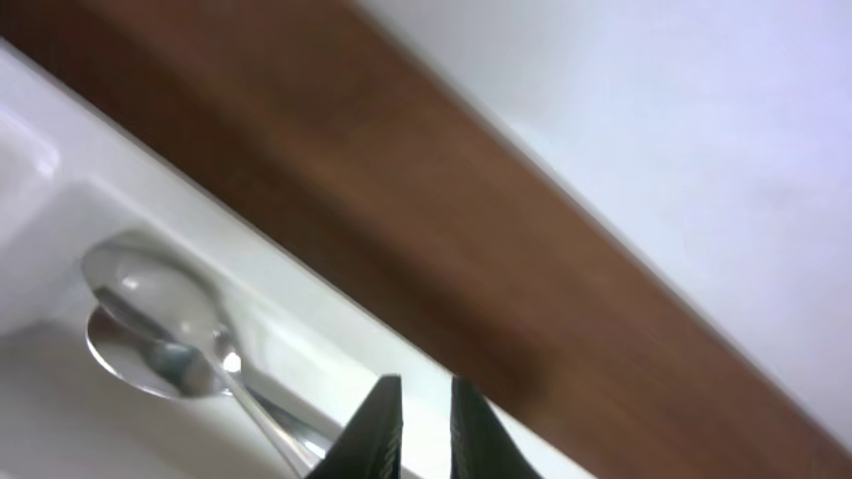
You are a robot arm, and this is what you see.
<question>Depth of the spoon at x=155, y=300 from the viewer? Report lengths in inches. Use a full sentence.</question>
<answer>The spoon at x=155, y=300 appears at a camera distance of 7.6 inches.</answer>
<question>How far must the arm move sideways so the gripper is aligned with the spoon at x=155, y=300? Report lengths in inches. Use a full sentence.</question>
<answer>With respect to the gripper tips, the lateral displacement of the spoon at x=155, y=300 is 4.8 inches left.</answer>
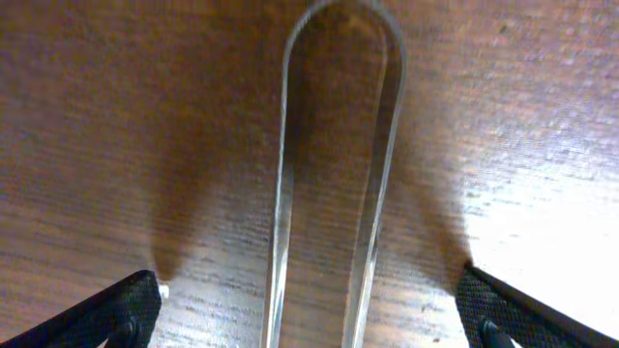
<question>Depth of the long metal handle from the viewer? Report lengths in inches. Use a full sentence.</question>
<answer>The long metal handle appears at a camera distance of 2.8 inches.</answer>
<question>How far must the arm move sideways so the gripper is aligned with the long metal handle? Report lengths in inches. Use a full sentence.</question>
<answer>With respect to the gripper tips, the lateral displacement of the long metal handle is 0.8 inches right.</answer>
